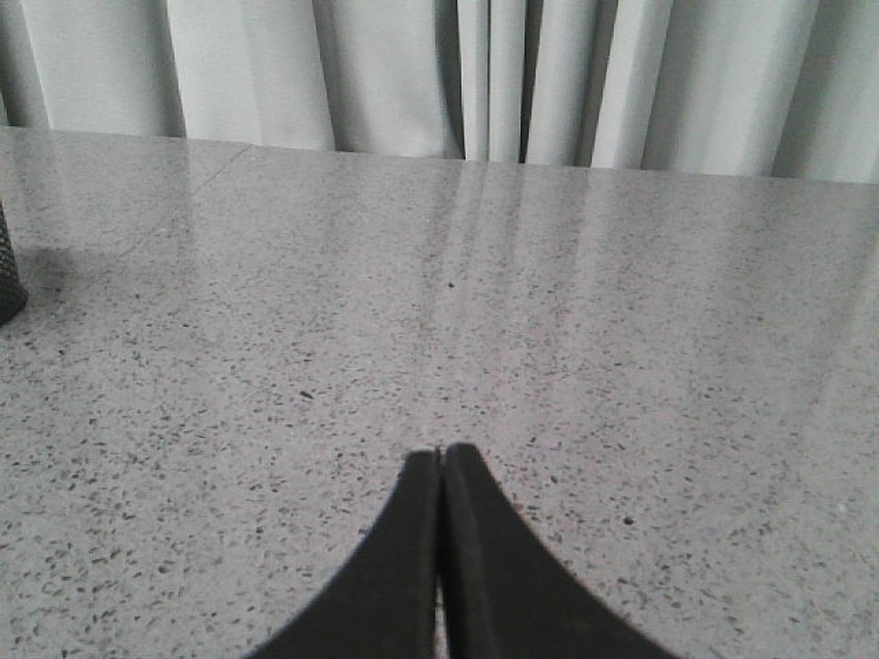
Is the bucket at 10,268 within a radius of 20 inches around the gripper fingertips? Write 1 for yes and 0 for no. 1
